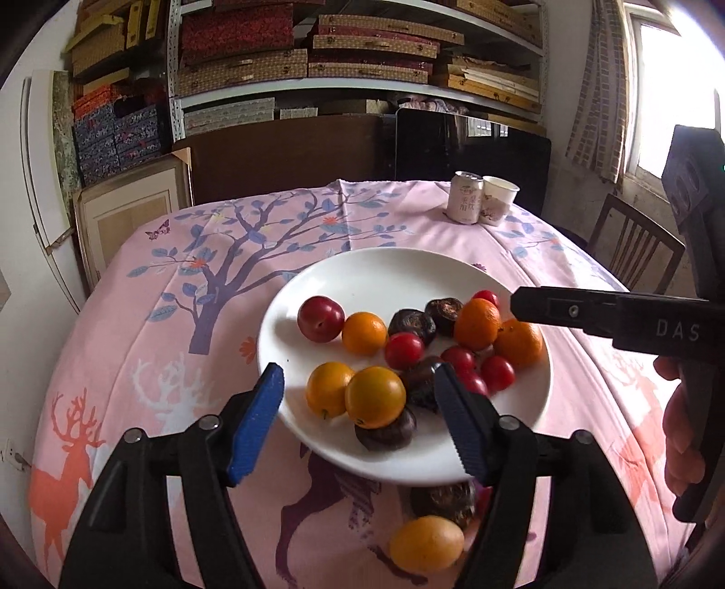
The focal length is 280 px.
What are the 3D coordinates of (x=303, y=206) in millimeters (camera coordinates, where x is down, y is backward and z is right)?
(-174, -501, -103)

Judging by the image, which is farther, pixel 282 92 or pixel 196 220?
pixel 282 92

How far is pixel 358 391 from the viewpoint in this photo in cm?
15.3

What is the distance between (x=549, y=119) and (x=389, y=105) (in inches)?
38.88

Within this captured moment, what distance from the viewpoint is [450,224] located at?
1.564 feet

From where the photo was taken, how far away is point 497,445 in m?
0.07

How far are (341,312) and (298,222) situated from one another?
27.7 centimetres

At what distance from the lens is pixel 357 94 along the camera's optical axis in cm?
103.2

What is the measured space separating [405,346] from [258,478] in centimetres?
14.8

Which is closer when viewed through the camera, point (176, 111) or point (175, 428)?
point (175, 428)

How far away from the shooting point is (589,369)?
0.22m

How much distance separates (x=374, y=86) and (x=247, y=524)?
1.34m

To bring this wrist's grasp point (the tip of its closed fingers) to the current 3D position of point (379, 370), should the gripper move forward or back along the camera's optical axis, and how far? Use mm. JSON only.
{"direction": "forward", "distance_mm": 32}

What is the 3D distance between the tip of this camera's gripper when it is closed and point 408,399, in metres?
0.07

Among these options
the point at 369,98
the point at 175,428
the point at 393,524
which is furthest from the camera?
the point at 369,98

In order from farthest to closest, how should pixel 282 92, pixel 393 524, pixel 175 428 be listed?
pixel 282 92 → pixel 175 428 → pixel 393 524

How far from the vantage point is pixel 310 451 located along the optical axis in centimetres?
17.8

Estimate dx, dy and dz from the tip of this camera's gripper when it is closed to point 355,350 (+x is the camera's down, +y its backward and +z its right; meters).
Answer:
(0.007, -0.095, -0.003)

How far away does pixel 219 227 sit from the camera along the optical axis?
17.42 inches

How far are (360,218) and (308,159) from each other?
745mm

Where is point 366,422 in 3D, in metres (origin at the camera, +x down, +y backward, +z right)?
(0.071, -0.149, 0.005)

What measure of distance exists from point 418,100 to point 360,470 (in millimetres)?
1426

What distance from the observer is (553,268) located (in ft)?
1.21

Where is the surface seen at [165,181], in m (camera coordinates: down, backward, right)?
(-0.473, -0.854, -0.779)

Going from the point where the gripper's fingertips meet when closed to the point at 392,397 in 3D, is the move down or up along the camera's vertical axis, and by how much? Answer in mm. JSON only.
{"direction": "down", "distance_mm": 22}

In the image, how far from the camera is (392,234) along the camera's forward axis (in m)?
0.43

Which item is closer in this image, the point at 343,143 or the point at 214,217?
the point at 214,217
